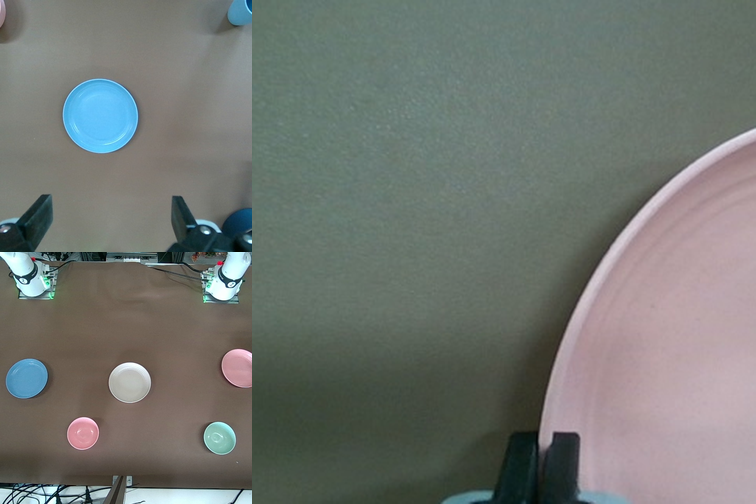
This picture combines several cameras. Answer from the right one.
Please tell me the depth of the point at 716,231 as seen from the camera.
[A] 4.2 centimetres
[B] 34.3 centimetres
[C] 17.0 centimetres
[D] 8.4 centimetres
[C]

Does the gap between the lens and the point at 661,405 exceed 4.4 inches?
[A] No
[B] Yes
[B]

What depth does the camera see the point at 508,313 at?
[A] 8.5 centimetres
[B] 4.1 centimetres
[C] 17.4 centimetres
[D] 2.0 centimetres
[C]

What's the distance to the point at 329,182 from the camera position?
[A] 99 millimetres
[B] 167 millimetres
[B]

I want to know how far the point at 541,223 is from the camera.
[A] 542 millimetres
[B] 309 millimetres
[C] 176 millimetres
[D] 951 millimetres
[C]

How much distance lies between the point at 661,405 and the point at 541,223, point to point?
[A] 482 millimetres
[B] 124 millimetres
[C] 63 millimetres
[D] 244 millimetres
[C]

